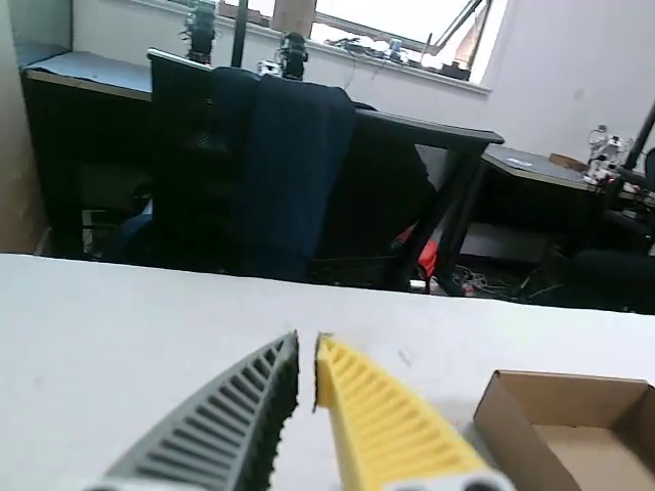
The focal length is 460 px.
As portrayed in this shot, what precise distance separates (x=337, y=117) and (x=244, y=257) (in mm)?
230

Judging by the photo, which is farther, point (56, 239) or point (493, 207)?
point (493, 207)

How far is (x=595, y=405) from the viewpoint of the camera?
15.72 inches

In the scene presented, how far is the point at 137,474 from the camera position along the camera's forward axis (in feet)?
0.26

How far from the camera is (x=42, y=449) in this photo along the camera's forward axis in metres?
0.28

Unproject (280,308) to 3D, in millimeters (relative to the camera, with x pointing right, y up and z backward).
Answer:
(-50, -63, -469)

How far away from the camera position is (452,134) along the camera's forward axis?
0.73 m

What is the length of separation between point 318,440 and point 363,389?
0.26 meters

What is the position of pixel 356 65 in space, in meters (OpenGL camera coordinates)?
(0.131, 0.875, -2.239)

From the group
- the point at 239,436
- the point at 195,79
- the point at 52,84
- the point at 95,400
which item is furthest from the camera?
the point at 52,84

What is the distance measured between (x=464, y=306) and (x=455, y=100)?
208.8 cm

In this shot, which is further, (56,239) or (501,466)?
(56,239)

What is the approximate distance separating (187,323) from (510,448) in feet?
0.92

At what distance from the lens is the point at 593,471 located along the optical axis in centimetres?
37.4

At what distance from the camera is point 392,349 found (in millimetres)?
449

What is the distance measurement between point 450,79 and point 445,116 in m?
0.18

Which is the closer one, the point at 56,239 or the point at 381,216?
the point at 381,216

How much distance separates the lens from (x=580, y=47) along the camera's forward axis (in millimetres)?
2415

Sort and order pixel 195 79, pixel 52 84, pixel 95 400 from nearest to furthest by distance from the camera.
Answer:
pixel 95 400 < pixel 195 79 < pixel 52 84

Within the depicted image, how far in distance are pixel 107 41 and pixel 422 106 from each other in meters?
1.48

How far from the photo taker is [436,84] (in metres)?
2.35

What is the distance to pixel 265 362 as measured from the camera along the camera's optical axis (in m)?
0.11

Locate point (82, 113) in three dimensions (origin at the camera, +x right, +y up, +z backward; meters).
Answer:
(-0.763, 0.413, -1.432)
